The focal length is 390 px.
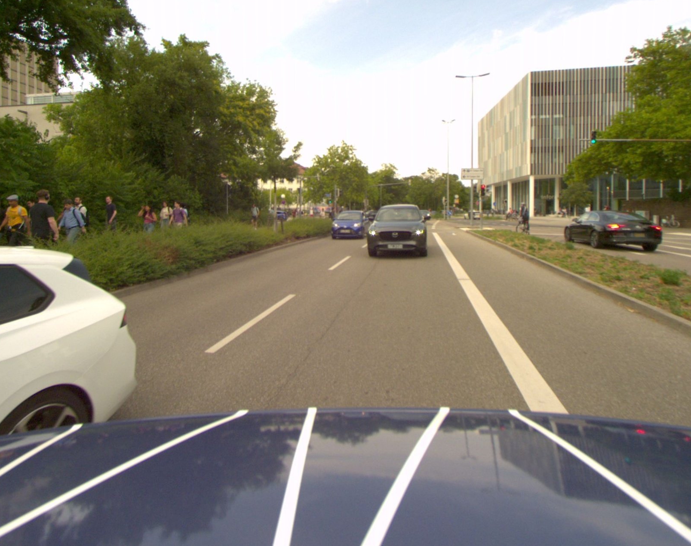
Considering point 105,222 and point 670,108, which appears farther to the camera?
point 670,108

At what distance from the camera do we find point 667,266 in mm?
11640

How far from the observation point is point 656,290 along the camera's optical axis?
7.39 meters

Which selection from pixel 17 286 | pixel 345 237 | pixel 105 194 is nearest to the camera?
pixel 17 286

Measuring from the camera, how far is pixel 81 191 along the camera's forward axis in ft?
44.0

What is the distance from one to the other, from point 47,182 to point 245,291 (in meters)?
9.13

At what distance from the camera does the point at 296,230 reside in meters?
18.8

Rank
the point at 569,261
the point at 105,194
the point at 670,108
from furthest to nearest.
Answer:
the point at 670,108, the point at 105,194, the point at 569,261

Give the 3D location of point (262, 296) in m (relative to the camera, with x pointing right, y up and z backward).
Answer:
(-1.64, -0.43, -7.69)

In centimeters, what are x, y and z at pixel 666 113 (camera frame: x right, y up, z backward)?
(2121, 1071, -2656)

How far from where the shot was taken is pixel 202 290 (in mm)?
8182

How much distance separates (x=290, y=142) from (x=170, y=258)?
9.47 metres

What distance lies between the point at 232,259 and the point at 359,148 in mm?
54241

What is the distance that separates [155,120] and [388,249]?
1399 cm

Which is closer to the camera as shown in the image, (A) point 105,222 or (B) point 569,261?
(B) point 569,261

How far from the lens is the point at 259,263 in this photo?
39.6 ft

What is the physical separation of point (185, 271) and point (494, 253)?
32.7 ft

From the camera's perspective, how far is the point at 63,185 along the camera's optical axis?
12.5 m

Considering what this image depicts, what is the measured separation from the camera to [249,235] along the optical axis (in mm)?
12692

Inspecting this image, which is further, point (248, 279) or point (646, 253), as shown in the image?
point (646, 253)

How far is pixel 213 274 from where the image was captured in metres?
10.1

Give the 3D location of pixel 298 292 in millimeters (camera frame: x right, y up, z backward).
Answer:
(-997, -361, -8041)

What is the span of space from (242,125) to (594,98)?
76602 millimetres
